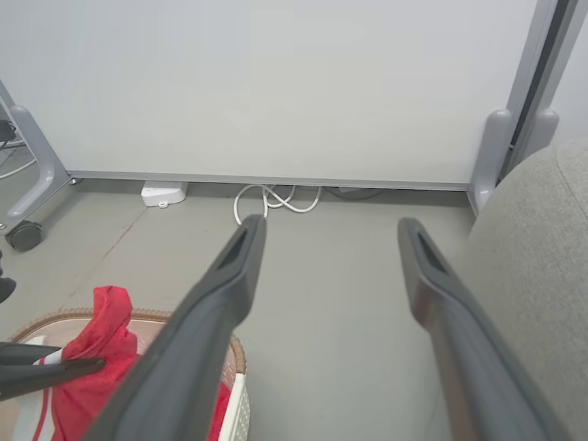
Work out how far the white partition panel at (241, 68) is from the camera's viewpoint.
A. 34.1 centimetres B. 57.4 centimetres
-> B
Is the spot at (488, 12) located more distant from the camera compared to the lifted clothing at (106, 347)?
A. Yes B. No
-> A
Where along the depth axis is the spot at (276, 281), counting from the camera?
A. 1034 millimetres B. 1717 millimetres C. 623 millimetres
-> C
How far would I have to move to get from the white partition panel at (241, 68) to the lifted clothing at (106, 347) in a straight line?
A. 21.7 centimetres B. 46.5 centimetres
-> B
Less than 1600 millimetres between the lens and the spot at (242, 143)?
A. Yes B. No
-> A
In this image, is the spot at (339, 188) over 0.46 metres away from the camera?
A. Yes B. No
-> A
